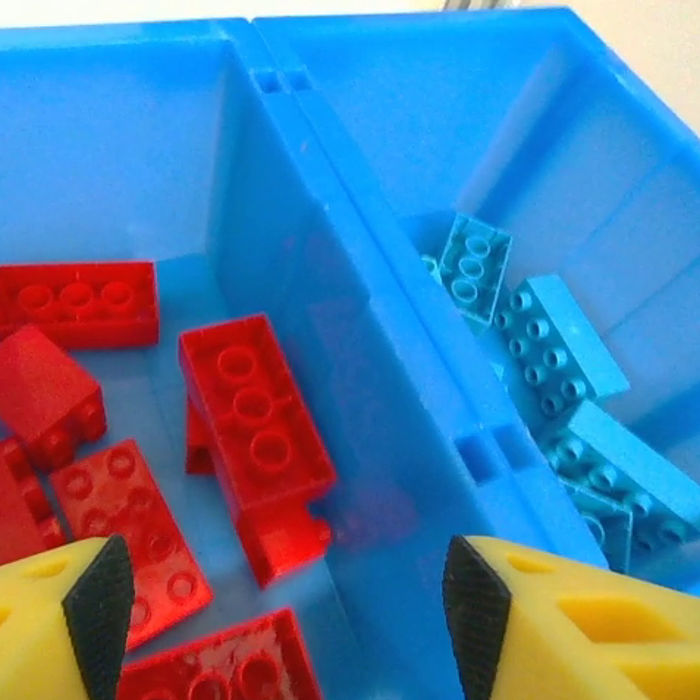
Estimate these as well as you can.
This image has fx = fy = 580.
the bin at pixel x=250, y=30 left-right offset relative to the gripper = 0.5 inches left.
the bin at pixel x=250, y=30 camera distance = 7.9 inches.
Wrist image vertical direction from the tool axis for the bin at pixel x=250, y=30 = Up.
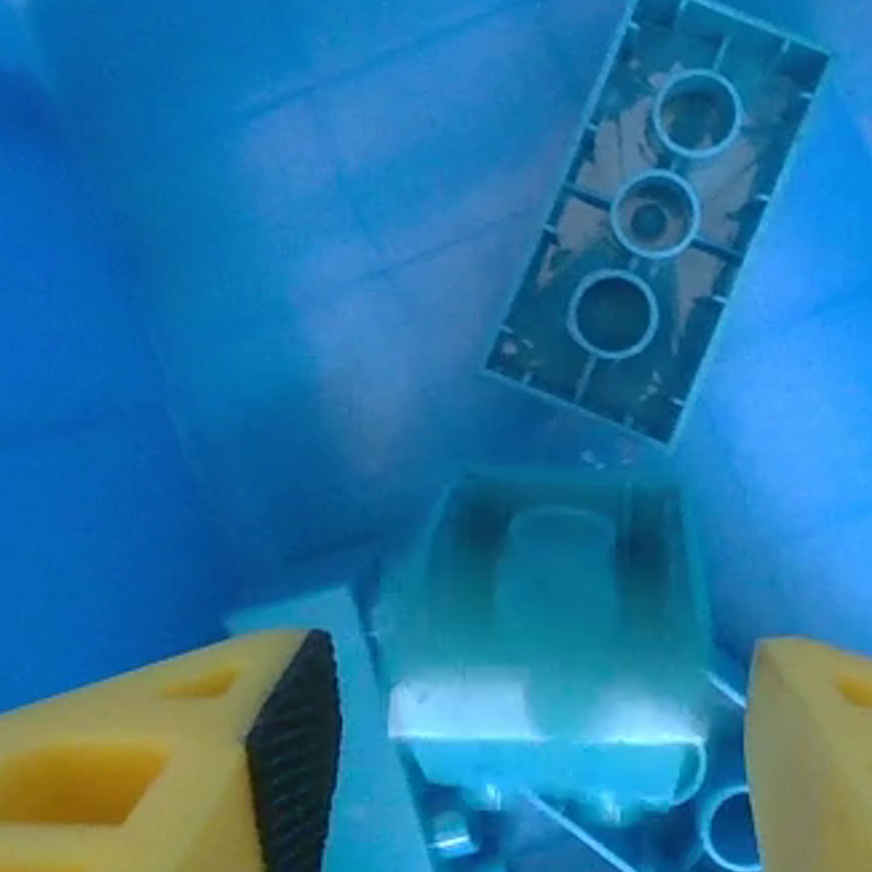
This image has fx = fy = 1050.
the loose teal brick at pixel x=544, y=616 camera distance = 4.7 inches.
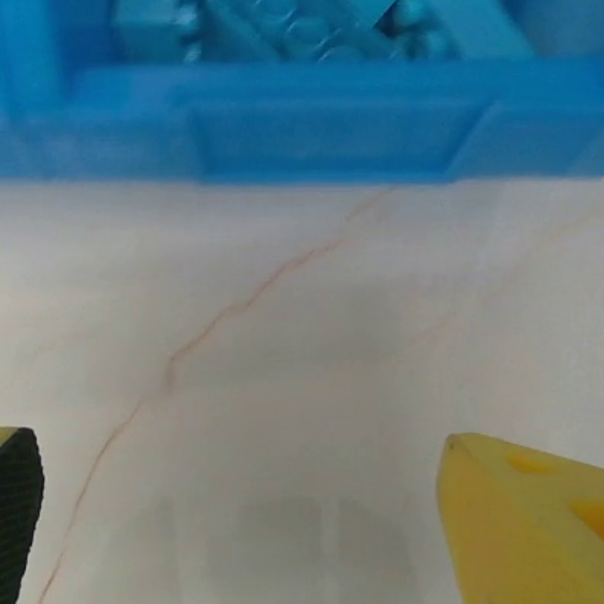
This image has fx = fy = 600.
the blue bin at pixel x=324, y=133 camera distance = 5.9 inches.
